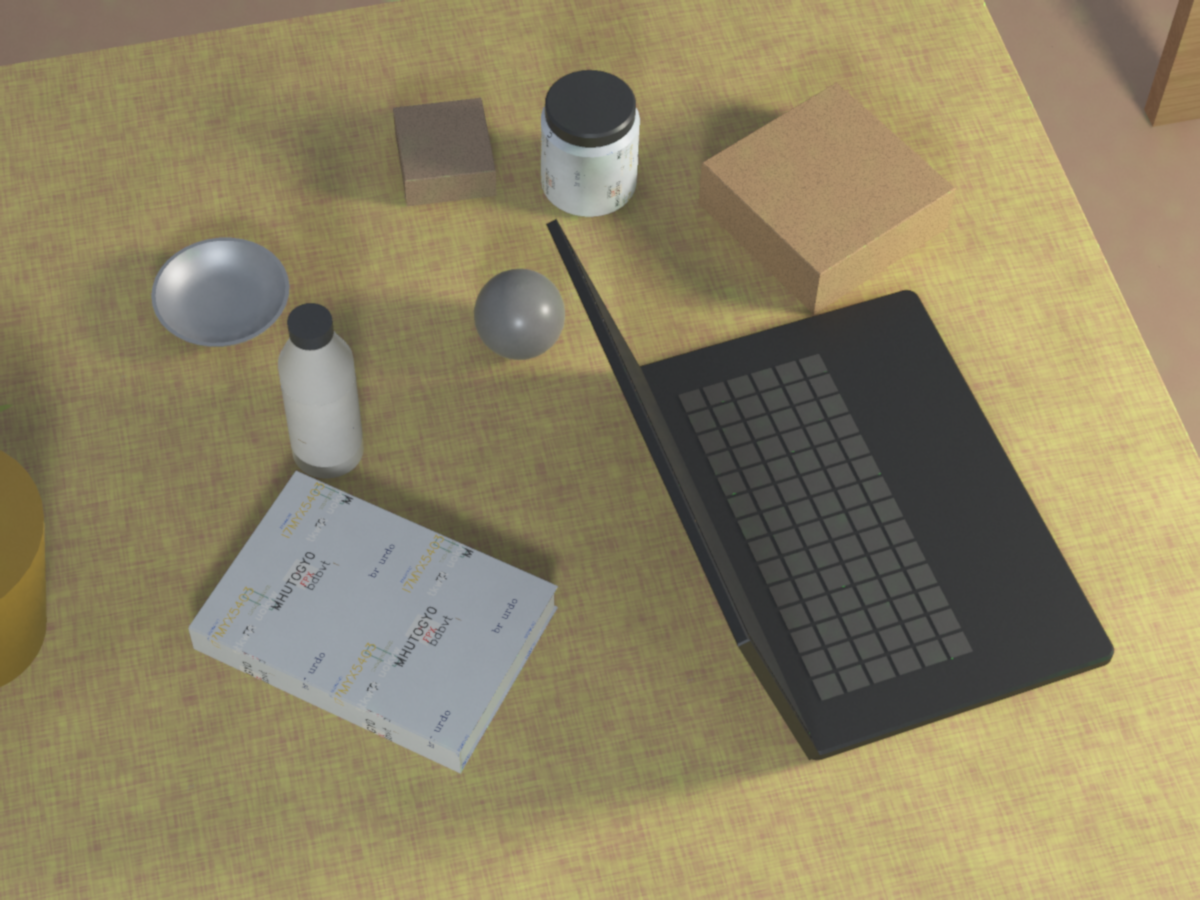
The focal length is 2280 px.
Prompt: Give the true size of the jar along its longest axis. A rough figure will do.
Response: 0.1 meters

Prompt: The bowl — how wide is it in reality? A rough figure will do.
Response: 0.1 meters

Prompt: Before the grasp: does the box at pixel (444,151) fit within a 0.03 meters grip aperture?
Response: No

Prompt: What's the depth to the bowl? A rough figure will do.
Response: 1.7 meters

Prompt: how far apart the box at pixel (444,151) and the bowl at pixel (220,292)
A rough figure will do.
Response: 0.2 meters

